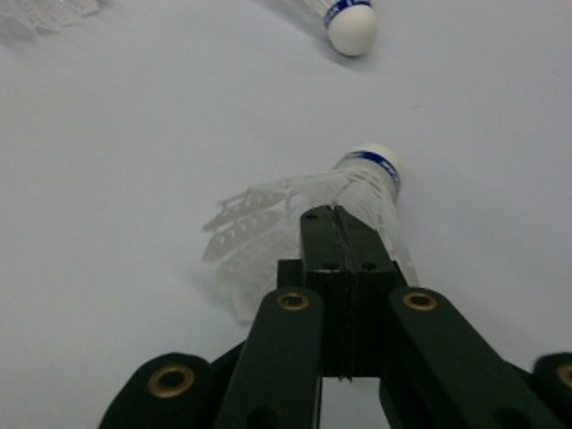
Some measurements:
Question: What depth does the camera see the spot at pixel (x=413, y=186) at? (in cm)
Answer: ~17 cm

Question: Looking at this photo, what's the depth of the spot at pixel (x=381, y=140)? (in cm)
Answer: ~18 cm

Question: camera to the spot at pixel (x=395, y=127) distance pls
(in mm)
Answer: ~184 mm

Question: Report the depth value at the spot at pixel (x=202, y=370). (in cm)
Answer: ~6 cm

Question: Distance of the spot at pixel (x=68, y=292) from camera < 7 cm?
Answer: no

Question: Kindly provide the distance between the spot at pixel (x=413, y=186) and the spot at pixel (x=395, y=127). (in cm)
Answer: ~3 cm

